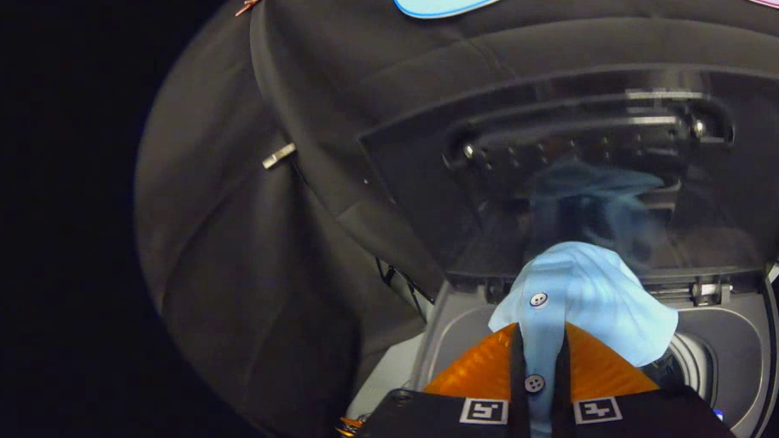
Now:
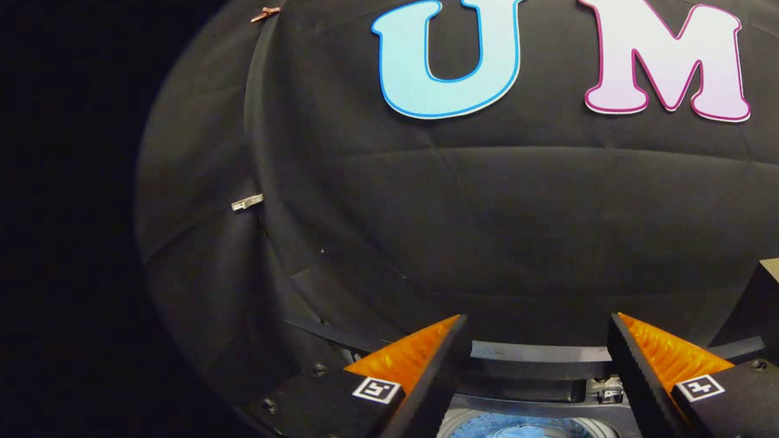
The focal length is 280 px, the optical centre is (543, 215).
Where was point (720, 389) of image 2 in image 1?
on the gripper
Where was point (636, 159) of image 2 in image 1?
[687, 31]
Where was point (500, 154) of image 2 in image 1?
[538, 34]
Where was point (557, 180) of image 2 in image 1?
[606, 54]
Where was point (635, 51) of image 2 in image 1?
out of view
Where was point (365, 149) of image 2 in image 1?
[391, 62]
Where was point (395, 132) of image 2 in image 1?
[418, 37]
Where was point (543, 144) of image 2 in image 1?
[583, 19]
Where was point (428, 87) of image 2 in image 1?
out of view
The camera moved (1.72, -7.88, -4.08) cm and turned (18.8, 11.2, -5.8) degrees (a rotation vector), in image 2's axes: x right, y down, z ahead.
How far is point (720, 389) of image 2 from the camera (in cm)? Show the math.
Match in image 1: it moves with the camera, so can't triangulate
Estimated depth ~ 5.8 cm
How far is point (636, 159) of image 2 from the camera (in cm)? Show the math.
Match in image 1: (687, 31)
Lens distortion: too large to triangulate
Estimated depth ~ 47.9 cm
